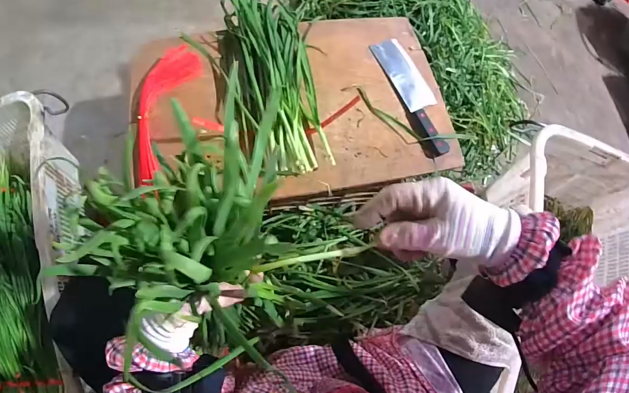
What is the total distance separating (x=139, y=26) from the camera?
40.02 inches

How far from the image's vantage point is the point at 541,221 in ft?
0.94

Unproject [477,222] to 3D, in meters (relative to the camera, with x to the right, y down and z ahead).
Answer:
(0.138, 0.026, 0.293)

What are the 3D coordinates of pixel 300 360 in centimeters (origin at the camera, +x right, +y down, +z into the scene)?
(-1.9, 27.0, 56.3)

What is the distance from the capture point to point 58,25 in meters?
0.93

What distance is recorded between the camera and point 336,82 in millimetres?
688

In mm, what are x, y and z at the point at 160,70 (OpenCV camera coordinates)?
(-293, -234, 633)

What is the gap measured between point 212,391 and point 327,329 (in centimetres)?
34.9

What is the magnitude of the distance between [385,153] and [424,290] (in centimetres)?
27.6

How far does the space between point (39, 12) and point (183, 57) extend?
2.596 feet

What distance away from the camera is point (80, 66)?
937mm

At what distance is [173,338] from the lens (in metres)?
0.32

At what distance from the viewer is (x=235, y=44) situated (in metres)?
0.67

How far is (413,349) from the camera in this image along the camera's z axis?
503 mm

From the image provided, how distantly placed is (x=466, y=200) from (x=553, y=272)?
11.3 cm

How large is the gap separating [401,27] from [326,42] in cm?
18.4

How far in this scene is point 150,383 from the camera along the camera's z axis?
0.32 m

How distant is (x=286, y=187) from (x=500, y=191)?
510 mm
